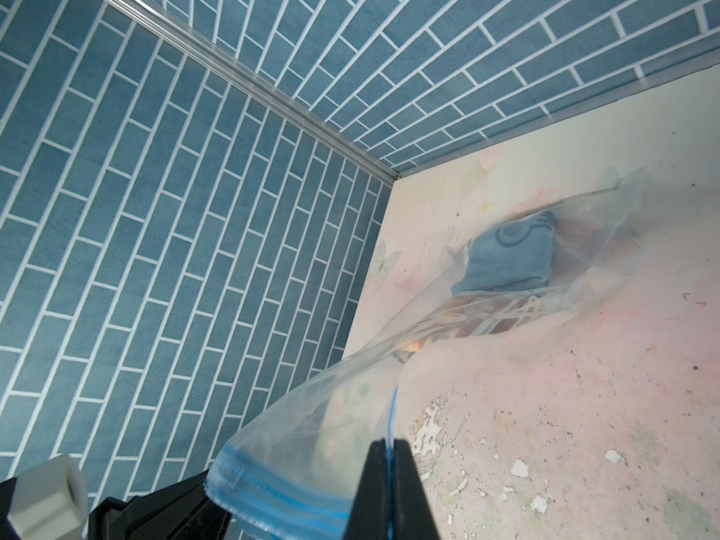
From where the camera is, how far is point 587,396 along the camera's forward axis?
30.5 cm

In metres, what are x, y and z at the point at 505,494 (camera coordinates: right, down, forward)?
(0.174, 0.250, 0.342)

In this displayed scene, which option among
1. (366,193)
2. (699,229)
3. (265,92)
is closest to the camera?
(699,229)

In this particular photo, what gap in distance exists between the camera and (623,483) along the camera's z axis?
26.0cm

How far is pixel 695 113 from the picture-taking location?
1.006 ft

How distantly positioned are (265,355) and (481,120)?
0.648m

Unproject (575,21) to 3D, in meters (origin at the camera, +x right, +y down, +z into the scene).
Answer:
(0.260, -0.279, 0.355)

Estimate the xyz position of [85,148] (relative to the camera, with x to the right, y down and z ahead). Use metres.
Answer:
(-0.464, -0.192, 0.562)

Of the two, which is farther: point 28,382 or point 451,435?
point 28,382

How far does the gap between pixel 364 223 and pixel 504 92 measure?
44.6 centimetres

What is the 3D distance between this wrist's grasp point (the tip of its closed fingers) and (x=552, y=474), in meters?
0.333

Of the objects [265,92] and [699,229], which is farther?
[265,92]

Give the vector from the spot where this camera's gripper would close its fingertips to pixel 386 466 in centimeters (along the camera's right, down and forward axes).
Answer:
(-0.1, -0.4, -1.3)

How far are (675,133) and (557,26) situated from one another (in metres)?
0.182

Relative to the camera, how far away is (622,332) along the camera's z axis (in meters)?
0.298

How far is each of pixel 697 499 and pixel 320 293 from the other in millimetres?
683

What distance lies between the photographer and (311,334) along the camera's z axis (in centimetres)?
77.1

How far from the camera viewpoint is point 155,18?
59.2cm

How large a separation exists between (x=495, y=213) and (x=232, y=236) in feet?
1.753

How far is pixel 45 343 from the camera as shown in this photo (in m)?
0.540

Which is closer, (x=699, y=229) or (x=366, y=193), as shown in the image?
(x=699, y=229)

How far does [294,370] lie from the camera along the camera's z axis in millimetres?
753

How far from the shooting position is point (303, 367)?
764mm

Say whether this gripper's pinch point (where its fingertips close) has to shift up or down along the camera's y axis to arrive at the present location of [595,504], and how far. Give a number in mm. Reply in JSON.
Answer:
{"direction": "down", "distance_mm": 159}

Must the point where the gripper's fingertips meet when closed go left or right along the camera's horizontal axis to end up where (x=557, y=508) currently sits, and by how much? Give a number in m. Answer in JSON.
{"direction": "right", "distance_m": 0.200}

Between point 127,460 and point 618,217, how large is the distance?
2.872 ft

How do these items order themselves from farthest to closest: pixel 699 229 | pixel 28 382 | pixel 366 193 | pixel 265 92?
1. pixel 366 193
2. pixel 265 92
3. pixel 28 382
4. pixel 699 229
